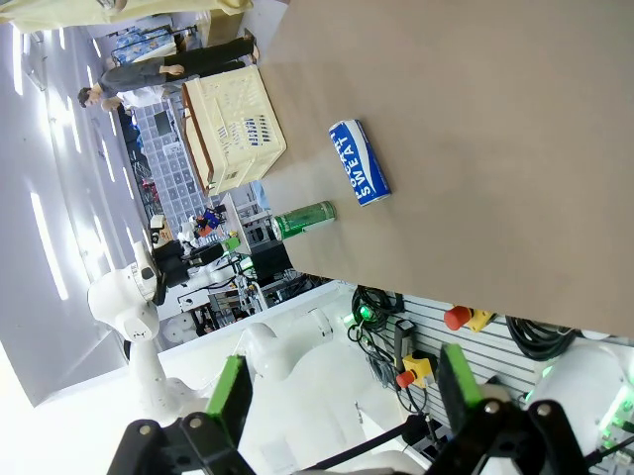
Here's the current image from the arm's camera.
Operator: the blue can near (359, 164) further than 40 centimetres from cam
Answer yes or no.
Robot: Yes.
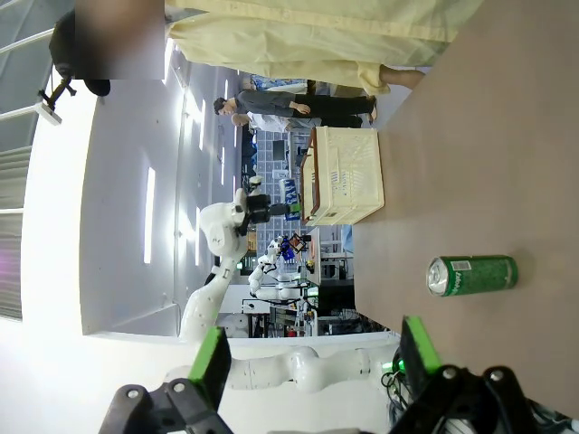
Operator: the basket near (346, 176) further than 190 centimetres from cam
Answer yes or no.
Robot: No.
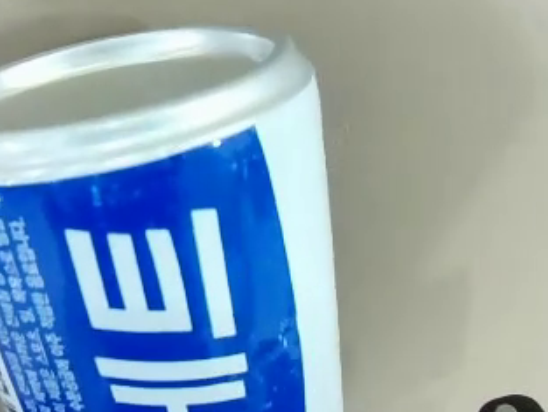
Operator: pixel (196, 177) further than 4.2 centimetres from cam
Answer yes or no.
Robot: Yes.
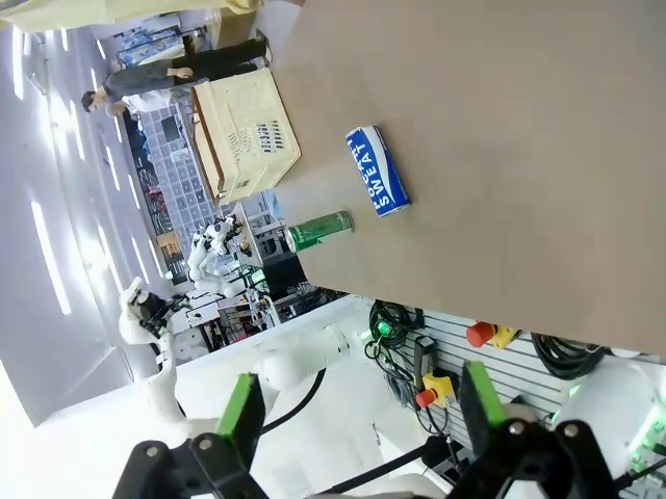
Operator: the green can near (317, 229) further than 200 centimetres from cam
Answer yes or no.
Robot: No.
